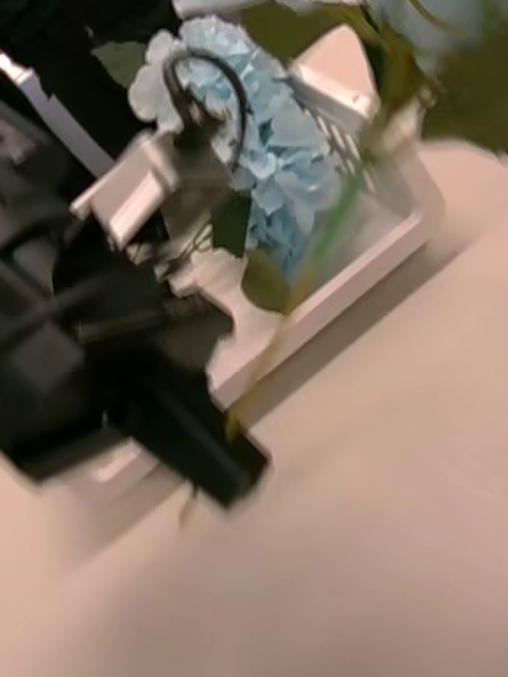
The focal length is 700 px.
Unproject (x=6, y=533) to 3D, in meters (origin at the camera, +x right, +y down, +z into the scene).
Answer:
(-0.224, 0.174, 0.638)

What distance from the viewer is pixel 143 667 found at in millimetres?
481

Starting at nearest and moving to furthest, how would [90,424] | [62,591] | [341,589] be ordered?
[90,424]
[341,589]
[62,591]

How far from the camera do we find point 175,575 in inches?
20.12

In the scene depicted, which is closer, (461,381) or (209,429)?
(209,429)

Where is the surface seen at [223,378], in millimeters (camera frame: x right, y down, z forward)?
(-24, 29, 541)

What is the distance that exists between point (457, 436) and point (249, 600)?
17.1cm

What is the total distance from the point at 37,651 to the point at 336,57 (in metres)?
0.69

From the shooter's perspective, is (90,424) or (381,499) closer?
(90,424)

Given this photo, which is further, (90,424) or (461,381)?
(461,381)

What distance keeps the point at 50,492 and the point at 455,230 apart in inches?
16.56

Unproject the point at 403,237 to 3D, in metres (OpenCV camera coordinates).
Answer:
(0.113, -0.078, 0.526)

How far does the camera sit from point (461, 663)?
0.38 m

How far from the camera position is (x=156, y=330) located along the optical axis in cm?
28.1

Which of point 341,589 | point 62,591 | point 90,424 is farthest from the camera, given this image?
point 62,591

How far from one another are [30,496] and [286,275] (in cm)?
31.2

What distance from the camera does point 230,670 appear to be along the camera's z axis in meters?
0.45

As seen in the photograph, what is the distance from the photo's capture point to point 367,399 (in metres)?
0.51

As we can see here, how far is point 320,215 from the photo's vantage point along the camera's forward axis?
592mm

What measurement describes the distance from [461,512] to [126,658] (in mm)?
249

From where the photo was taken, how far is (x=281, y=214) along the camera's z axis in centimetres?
55.4

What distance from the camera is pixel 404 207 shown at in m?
0.55
